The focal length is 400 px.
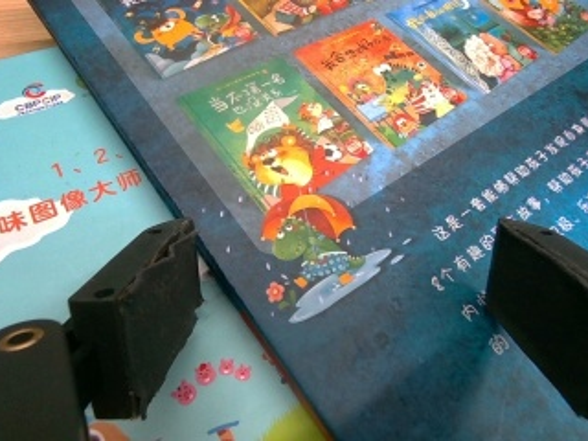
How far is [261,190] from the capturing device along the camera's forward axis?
3.98 inches

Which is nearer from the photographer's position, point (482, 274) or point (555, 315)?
point (555, 315)

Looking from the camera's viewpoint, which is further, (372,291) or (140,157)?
(140,157)

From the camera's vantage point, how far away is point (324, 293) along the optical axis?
8.9 cm

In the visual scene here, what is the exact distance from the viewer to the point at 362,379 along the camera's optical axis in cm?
8.2

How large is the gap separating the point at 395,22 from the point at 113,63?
10.1 centimetres

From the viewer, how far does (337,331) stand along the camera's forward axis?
0.086 metres

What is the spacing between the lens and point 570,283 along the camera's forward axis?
0.065 metres

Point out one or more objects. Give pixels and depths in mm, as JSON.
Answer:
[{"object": "light blue book", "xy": [26, 201], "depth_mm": 111}]

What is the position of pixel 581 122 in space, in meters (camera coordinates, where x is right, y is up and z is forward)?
(0.097, 0.033, 0.131)

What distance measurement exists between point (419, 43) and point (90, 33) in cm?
11.5

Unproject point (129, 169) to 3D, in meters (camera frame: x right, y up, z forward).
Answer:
(-0.049, 0.015, 0.119)

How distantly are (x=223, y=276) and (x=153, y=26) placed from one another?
0.094m

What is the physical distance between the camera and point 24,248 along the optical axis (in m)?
0.105

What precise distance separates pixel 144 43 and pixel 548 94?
0.140 m

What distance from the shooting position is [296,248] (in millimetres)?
94

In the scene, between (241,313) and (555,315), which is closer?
(555,315)

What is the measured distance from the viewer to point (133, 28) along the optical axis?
133mm
